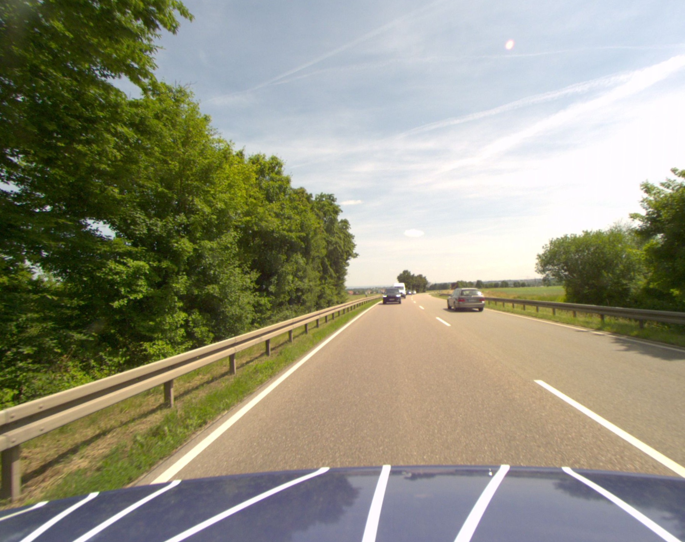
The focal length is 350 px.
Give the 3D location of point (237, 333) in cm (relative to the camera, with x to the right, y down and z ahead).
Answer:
(-328, 203, 1163)

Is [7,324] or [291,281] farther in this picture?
[291,281]

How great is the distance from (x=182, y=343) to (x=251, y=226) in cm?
440

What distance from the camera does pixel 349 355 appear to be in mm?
8834

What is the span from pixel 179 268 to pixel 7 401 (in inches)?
165

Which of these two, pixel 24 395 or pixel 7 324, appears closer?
pixel 7 324

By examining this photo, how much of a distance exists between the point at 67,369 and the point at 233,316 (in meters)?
3.92

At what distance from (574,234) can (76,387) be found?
3639 centimetres

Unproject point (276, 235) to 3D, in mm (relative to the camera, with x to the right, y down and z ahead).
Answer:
(-2523, -1366, 14534)

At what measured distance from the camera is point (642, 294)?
25101mm

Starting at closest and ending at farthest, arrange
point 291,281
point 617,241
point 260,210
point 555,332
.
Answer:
point 555,332 < point 260,210 < point 291,281 < point 617,241

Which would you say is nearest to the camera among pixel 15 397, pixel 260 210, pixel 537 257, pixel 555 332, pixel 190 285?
pixel 15 397

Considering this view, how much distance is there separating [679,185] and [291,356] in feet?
40.9

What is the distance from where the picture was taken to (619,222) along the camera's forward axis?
33.3 meters

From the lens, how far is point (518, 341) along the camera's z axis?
9595mm

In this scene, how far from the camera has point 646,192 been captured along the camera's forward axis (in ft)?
34.7

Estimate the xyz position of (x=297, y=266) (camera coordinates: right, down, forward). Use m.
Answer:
(-2.14, -0.20, 18.26)

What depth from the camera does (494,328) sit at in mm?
12683

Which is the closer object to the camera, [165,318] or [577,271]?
[165,318]

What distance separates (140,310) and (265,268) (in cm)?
509

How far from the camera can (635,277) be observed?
2650cm

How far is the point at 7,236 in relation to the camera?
556 centimetres

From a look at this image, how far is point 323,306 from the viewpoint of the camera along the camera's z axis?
77.7 feet
